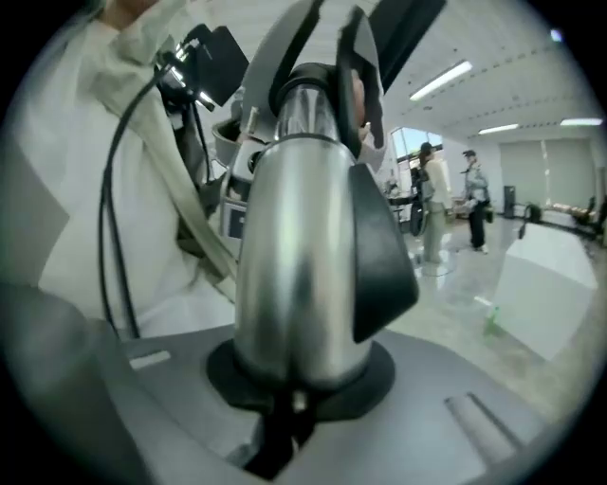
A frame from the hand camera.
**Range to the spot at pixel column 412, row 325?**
approx. 87.0 centimetres

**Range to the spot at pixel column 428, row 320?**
approx. 84.7 centimetres

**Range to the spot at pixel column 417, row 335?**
approx. 76.8 centimetres

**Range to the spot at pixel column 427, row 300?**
approx. 103.4 centimetres

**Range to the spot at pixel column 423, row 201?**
approx. 134.9 centimetres

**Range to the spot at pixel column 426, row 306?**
approx. 98.1 centimetres

